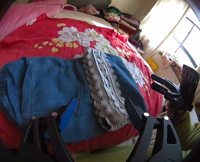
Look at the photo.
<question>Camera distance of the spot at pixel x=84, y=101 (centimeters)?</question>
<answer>That's 14.2 centimeters.</answer>
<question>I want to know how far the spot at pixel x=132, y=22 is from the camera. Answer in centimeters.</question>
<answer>Its depth is about 139.5 centimeters.</answer>
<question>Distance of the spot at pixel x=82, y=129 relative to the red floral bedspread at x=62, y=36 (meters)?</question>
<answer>About 0.307 meters apart.</answer>
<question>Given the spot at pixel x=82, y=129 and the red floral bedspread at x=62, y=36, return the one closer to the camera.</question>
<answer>The spot at pixel x=82, y=129 is closer.</answer>
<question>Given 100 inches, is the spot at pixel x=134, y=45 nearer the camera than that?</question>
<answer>Yes.</answer>
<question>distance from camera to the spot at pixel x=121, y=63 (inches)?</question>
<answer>The spot at pixel x=121, y=63 sits about 10.3 inches away.</answer>
